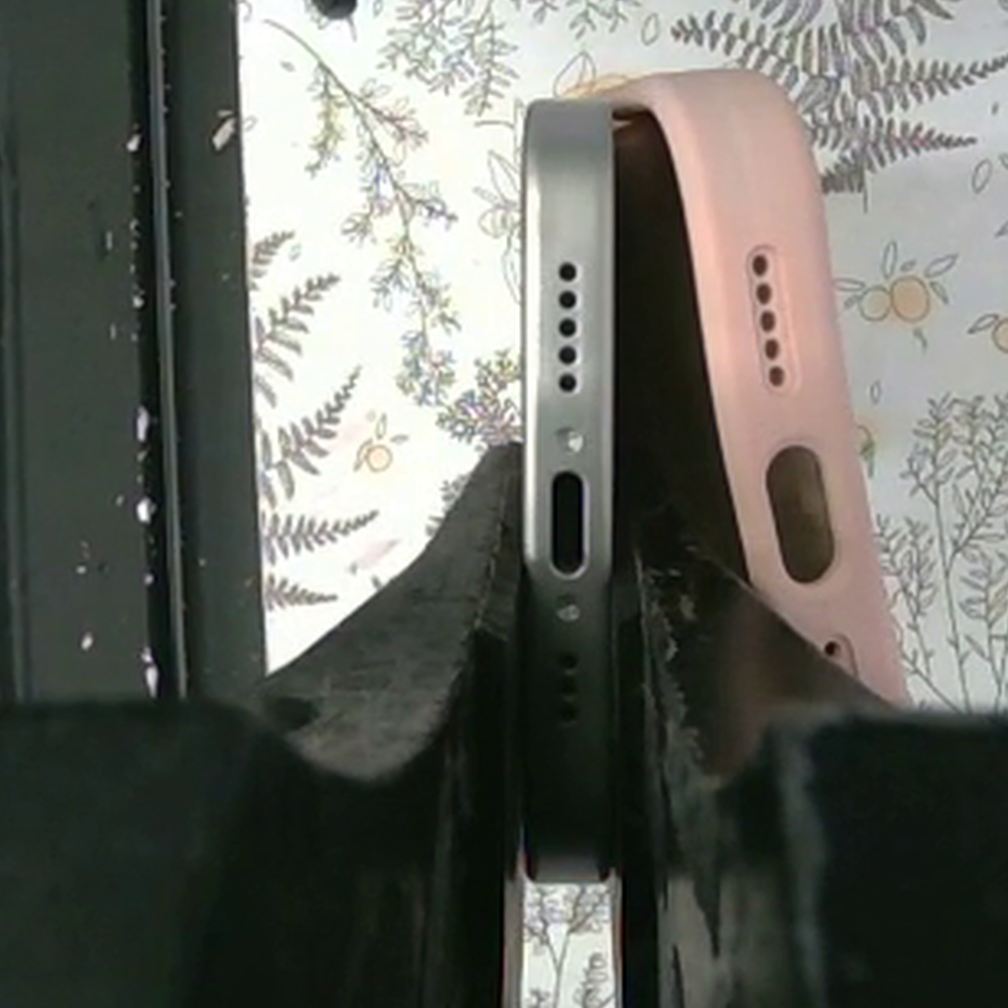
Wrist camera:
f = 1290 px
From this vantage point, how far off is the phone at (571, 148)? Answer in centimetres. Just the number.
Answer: 10.7
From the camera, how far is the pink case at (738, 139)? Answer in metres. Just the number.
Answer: 0.105
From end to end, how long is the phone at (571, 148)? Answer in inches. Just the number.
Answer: 2.6
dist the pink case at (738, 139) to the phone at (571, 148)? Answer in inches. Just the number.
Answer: 0.5
